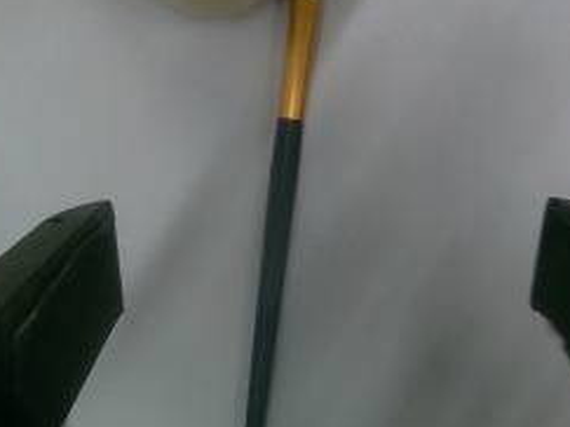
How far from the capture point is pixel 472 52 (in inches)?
5.88

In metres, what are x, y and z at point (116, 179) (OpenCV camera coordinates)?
(-0.049, -0.010, 0.146)

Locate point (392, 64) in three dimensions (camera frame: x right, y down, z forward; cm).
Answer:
(3.2, -4.4, 14.8)

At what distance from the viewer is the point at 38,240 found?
7.8 centimetres

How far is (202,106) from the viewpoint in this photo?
0.477 ft

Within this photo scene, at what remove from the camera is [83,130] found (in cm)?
14.4

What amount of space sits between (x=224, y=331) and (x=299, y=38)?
0.088 metres

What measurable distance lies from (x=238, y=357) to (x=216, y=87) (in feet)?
0.263

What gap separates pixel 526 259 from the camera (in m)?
0.157

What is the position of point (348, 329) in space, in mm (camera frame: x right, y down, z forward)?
(19, 35, 156)

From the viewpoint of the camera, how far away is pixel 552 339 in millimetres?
161

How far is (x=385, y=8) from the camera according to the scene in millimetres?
146

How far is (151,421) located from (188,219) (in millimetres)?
62

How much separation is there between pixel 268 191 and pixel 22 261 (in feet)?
0.278

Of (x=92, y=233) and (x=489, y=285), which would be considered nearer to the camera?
(x=92, y=233)

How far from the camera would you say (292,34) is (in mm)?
141

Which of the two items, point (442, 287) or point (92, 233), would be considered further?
point (442, 287)

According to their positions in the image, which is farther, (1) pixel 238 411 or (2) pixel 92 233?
(1) pixel 238 411

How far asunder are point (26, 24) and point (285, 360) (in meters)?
0.122

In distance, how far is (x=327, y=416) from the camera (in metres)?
0.158
